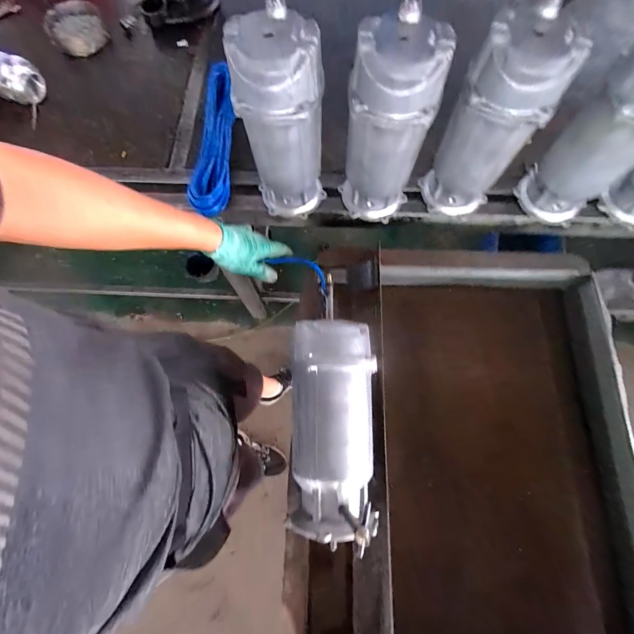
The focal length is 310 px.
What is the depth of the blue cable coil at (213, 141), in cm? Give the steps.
Edges: (227, 65), (201, 214)
Real size: about 33.0 cm
Size in the image = sqrt((227 - 201)^2 + (214 - 65)^2) = 151 px
Depth = focal length * real size / size in the image = 310 * 33.0 / 151 = 67.7 cm
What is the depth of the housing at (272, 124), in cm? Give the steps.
Edges: (267, 10), (284, 217)
Real size: about 35.5 cm
Size in the image = sqrt((284 - 267)^2 + (217 - 10)^2) = 208 px
Depth = focal length * real size / size in the image = 310 * 35.5 / 208 = 52.9 cm
